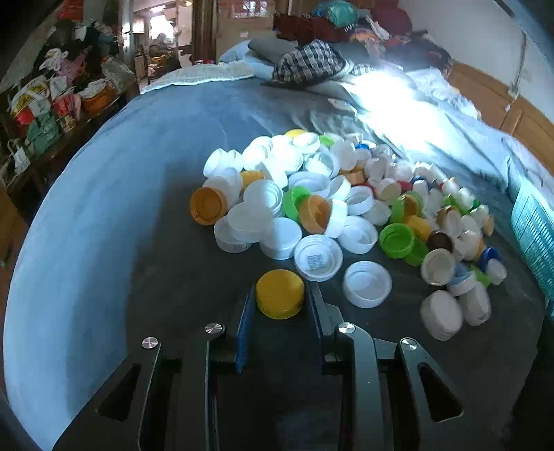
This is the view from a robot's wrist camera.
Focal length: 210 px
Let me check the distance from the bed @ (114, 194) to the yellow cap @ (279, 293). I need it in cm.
19.8
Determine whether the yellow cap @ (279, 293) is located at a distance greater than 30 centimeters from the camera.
No
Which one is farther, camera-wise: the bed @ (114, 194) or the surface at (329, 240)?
bed @ (114, 194)
